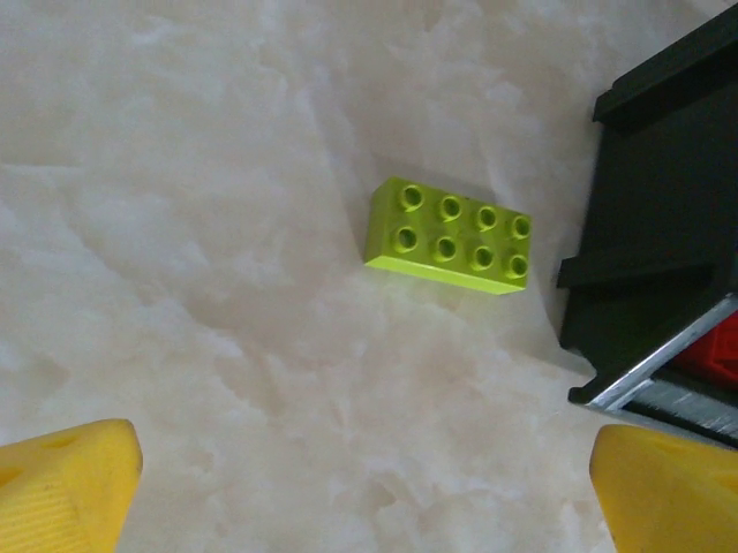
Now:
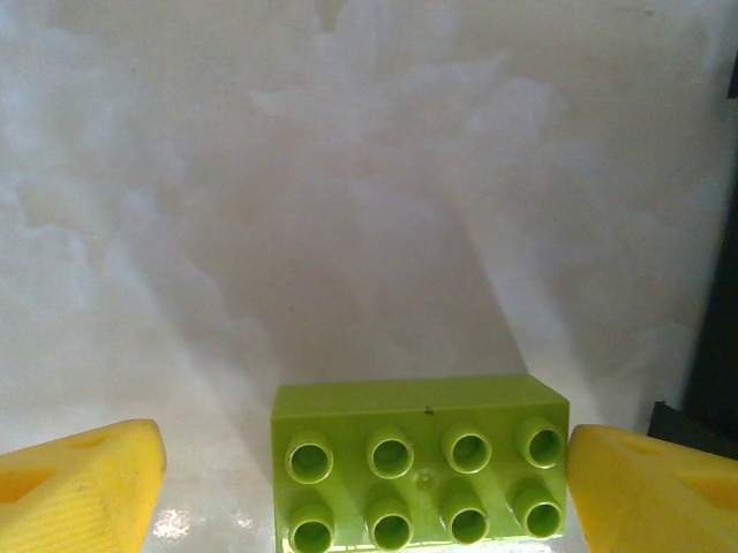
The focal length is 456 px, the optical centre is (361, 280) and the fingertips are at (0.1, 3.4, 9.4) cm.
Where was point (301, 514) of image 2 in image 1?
[403, 224]
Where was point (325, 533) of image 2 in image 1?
[412, 241]
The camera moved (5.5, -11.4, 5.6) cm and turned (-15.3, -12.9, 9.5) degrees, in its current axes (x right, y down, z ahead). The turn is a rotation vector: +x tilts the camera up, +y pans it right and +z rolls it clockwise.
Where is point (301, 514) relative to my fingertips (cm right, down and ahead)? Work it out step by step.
In image 1: (403, 224)
Lens distortion: small
With the camera's turn undone = (403, 224) rotated by (15.3, 12.9, -9.5) degrees = (496, 71)
Parallax in y = 71 - 514 = -443 px
Pixels from centre = 71 - 280 = -209 px
Depth = (focal length · move down - pixels from centre · move ahead) / parallax = (456 · (-11.4) - (-209) · 5.6) / (-443) = (-5198.4 - (-1170.4)) / (-443) = -4028 / (-443) = 9.1 cm
Right of the camera = (x - centre x) · depth / focal length = (301 - 361) · 9.1 / 456 = -1.2 cm
Down from the camera = (y - centre y) · depth / focal length = (514 - 280) · 9.1 / 456 = 4.7 cm
From the fingertips = (right, down, depth) - fingertips = (-1.2, 4.7, 9.1) - (0.1, 3.4, 9.4) = (-1.3, 1.3, -0.3) cm
Between the fingers? maybe
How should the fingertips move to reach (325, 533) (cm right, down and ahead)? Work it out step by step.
In image 1: (412, 241)
Lens distortion: small
With the camera's turn undone = (412, 241) rotated by (15.3, 12.9, -9.5) degrees = (509, 88)
Parallax in y = 88 - 533 = -445 px
Pixels from centre = 88 - 280 = -192 px
Depth = (focal length · move down - pixels from centre · move ahead) / parallax = (456 · (-11.4) - (-192) · 5.6) / (-445) = (-5198.4 - (-1075.2)) / (-445) = -4123.2 / (-445) = 9.3 cm
Right of the camera = (x - centre x) · depth / focal length = (325 - 361) · 9.3 / 456 = -0.7 cm
Down from the camera = (y - centre y) · depth / focal length = (533 - 280) · 9.3 / 456 = 5.2 cm
From the fingertips = (right, down, depth) - fingertips = (-0.7, 5.2, 9.3) - (0.1, 3.4, 9.4) = (-0.8, 1.8, -0.1) cm
Between the fingers? maybe
